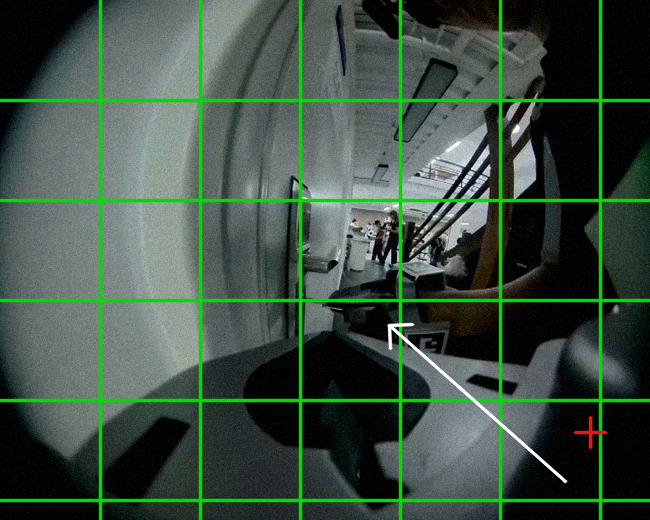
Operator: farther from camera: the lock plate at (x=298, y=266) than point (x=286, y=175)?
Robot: yep
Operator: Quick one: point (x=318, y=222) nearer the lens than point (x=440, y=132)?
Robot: yep
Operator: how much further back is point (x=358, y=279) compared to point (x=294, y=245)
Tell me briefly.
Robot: Roughly 266.9 cm farther from the camera.
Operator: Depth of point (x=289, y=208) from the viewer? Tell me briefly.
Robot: I'd say 20.3 cm.
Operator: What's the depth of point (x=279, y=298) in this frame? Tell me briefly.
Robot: I'd say 21.1 cm.
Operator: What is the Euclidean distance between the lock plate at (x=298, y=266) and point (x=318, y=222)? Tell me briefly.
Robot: The distance is about 19.8 cm.
